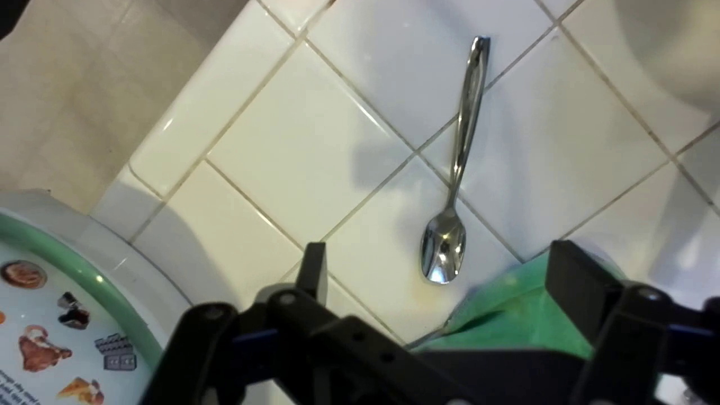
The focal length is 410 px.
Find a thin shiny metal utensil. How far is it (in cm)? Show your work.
Position in the image: (443, 237)
Edge pixels: (437, 283), (472, 44)
Size in the image = sqrt((472 - 437)^2 + (283 - 44)^2) = 242 px
Physical size ≈ 16.3 cm
Distance = focal length * physical size / size in the image = 410 * 16.3 / 242 = 27.6 cm
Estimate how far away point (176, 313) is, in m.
0.313
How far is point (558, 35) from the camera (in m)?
0.242
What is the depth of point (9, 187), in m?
1.488
